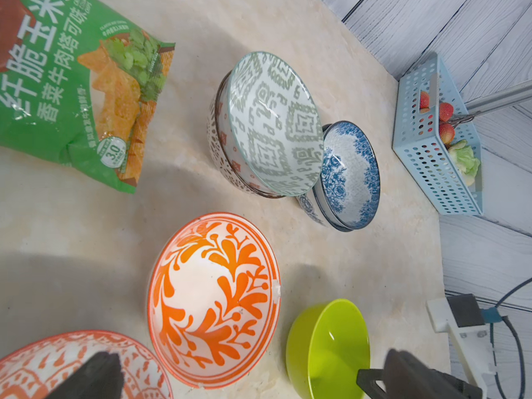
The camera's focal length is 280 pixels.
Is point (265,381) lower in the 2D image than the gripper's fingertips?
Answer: Yes.
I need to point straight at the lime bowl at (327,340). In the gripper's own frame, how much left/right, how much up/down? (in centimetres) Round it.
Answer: Shift 10 cm right and 20 cm down.
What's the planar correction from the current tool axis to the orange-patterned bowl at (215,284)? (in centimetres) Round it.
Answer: Shift 2 cm left and 9 cm down.
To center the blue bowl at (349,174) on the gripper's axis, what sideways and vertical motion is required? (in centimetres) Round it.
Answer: You'd move 14 cm right and 5 cm down.
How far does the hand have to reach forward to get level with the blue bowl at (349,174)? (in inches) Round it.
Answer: 11 in along the approach axis.
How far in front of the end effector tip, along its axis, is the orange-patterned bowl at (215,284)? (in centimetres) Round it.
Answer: About 13 cm, forward only.
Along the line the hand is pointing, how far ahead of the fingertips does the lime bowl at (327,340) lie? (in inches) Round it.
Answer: 6 in more.
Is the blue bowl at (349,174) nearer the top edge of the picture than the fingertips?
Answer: Yes.
